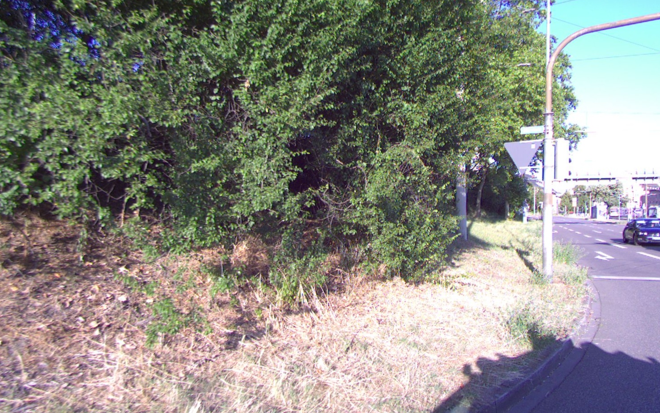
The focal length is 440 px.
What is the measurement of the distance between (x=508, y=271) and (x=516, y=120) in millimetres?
22978

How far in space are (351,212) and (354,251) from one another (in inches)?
27.3

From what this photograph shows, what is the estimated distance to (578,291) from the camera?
8237mm

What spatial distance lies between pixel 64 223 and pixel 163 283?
153 centimetres

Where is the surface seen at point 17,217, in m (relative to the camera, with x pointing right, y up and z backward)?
(-3.45, -0.12, -4.89)

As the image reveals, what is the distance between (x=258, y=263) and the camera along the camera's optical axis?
5.52m

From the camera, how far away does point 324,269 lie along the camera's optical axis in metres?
6.12

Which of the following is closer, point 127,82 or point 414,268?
point 127,82

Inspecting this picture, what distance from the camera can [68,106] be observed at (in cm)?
306

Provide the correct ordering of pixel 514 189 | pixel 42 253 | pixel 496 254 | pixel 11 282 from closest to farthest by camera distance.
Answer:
pixel 11 282 < pixel 42 253 < pixel 496 254 < pixel 514 189

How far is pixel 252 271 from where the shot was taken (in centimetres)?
555

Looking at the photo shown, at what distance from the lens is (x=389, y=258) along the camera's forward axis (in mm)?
5671

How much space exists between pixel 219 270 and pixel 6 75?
8.24ft

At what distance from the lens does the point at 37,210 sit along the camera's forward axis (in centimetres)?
521

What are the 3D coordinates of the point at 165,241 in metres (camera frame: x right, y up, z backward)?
(-1.36, -0.28, -3.67)

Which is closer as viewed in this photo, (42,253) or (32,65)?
(32,65)

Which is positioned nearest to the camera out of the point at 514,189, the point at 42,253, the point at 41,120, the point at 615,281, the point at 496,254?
the point at 41,120

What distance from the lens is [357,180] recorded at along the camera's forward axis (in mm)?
5739

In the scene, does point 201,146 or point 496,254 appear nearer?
point 201,146

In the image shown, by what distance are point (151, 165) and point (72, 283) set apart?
4.98 feet

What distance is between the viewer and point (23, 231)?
189 inches

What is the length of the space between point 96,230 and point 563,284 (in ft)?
27.7

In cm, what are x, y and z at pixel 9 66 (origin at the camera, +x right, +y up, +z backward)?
(-264, 111, -368)
